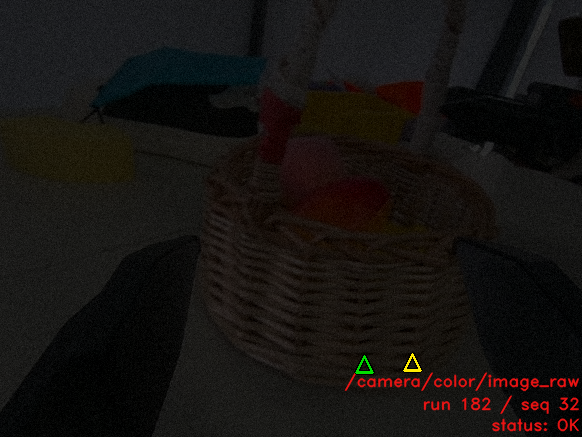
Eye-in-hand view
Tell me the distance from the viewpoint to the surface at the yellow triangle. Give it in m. Approx. 0.207 m
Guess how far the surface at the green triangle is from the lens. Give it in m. Approx. 0.201 m
